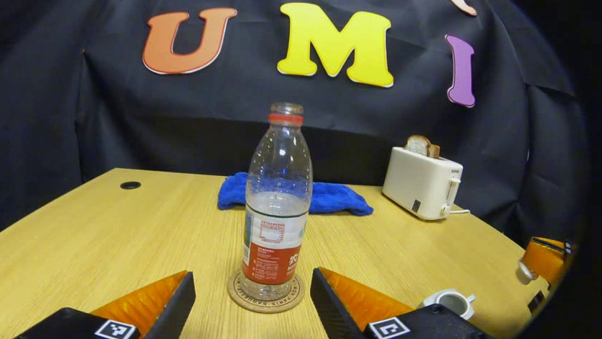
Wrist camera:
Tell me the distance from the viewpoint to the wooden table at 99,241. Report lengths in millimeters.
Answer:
215
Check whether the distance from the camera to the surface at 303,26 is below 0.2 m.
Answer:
no
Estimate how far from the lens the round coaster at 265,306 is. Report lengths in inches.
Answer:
7.4
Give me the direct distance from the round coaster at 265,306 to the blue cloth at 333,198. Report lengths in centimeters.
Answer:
31.7
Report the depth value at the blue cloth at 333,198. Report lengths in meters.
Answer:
0.478
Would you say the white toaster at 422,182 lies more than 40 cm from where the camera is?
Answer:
yes
